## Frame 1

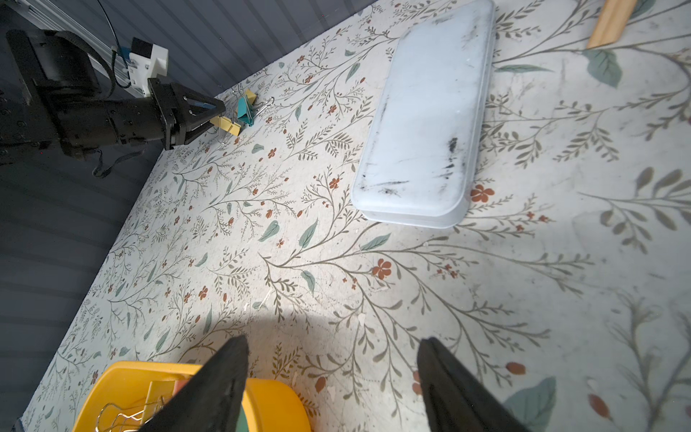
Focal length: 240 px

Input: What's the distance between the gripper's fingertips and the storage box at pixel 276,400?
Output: 3.8 in.
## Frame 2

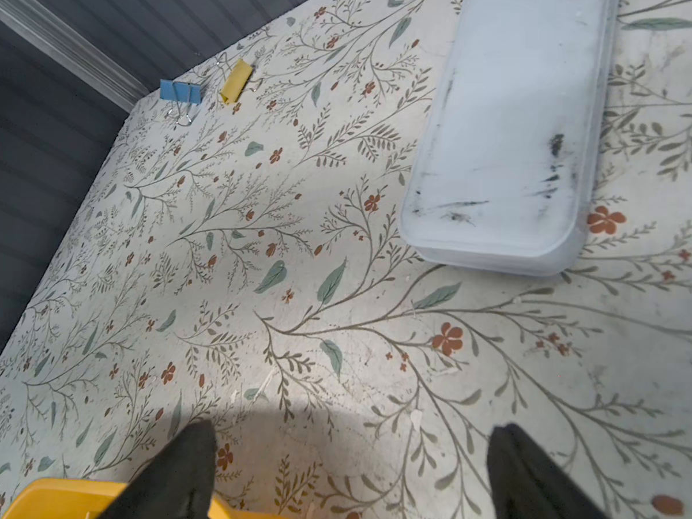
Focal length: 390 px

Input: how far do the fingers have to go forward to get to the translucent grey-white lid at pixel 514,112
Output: 5.4 in.
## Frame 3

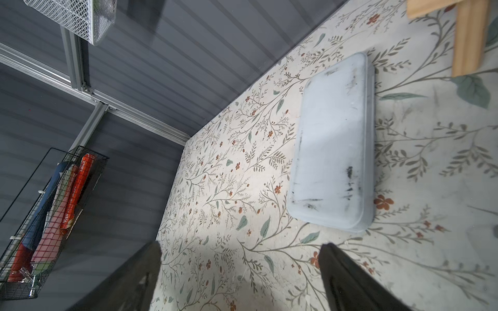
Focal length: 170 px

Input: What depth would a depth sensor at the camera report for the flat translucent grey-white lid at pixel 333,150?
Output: 7.7 in.
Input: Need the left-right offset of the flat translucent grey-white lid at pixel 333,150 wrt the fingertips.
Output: 4.0 in right.
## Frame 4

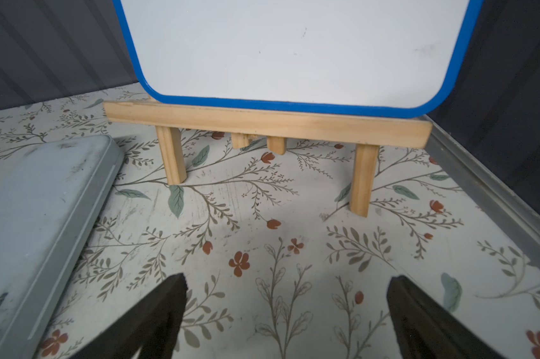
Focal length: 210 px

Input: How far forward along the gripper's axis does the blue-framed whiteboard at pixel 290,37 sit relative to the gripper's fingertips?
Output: 3.2 in.
